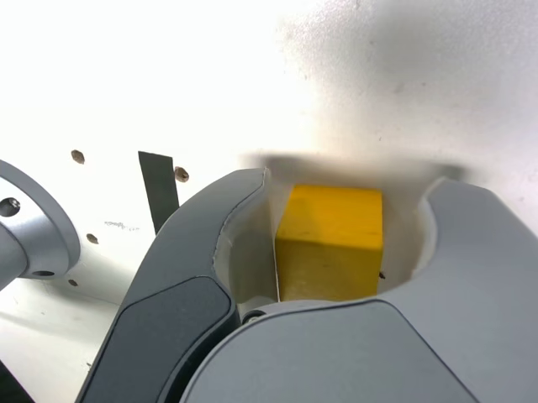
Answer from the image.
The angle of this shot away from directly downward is 38°.
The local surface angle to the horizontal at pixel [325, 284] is 4°.
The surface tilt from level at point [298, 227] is 88°.
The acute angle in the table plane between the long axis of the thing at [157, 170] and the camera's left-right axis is 89°.
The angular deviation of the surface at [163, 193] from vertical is 90°.
